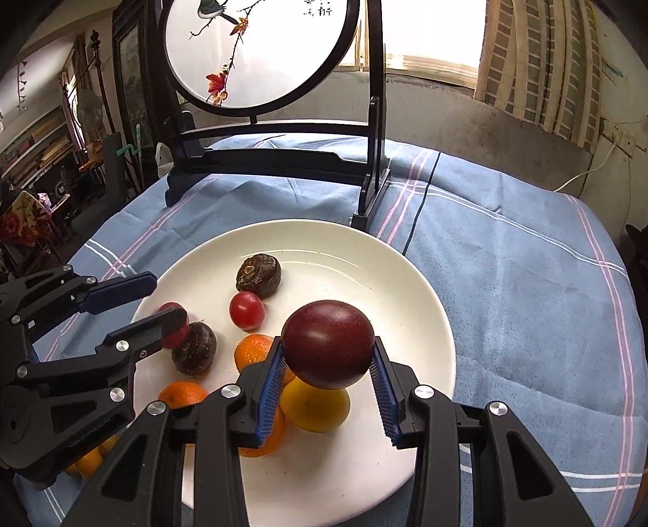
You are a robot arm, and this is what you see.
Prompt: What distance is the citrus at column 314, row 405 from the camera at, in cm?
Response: around 12.4 centimetres

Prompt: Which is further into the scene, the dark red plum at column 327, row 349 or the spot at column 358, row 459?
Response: the spot at column 358, row 459

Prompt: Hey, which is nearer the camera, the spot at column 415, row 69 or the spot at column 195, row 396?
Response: the spot at column 195, row 396

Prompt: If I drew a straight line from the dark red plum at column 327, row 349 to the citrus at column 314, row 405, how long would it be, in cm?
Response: around 5.2 centimetres

